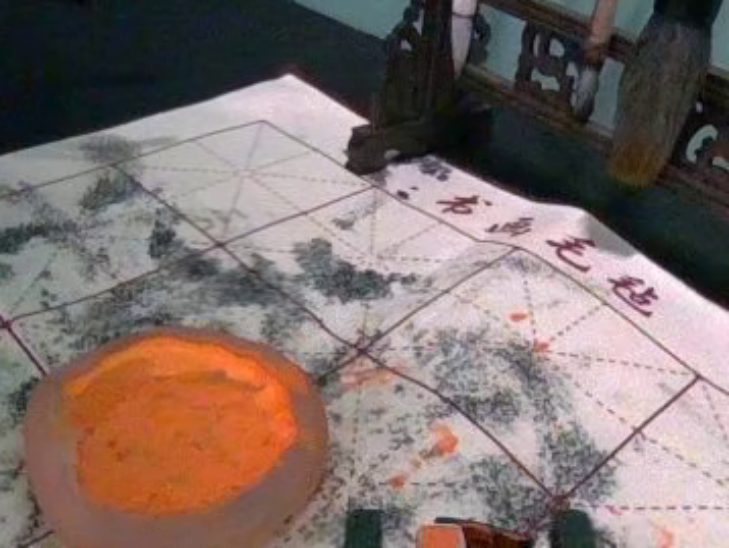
Which is the far one, point (558,451) or point (35,292)? Use a full sentence.
=> Seen from the camera, of point (558,451) and point (35,292) the further one is point (35,292).
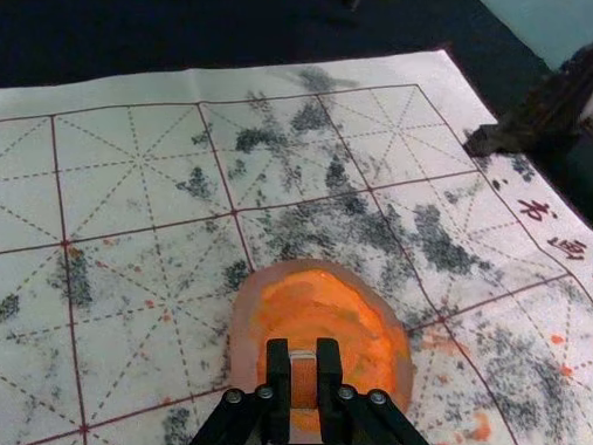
Which is the far one, the small orange-ended block at (303,381) or point (428,79)? Use a full sentence.
=> Seen from the camera, of the small orange-ended block at (303,381) and point (428,79) the further one is point (428,79).
